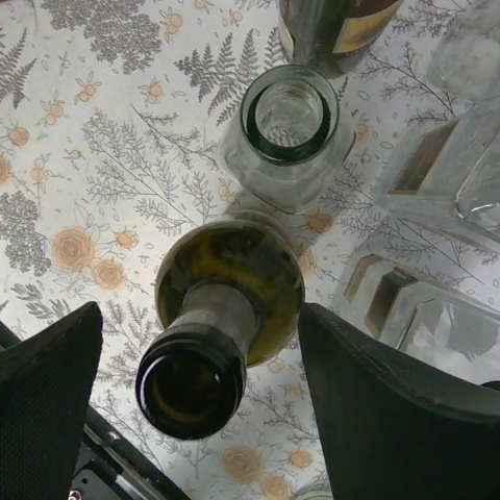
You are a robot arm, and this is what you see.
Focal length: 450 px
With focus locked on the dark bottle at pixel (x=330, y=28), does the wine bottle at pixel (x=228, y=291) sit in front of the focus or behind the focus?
in front of the focus
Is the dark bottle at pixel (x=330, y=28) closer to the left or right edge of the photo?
right
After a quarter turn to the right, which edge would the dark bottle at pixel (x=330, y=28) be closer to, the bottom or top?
bottom
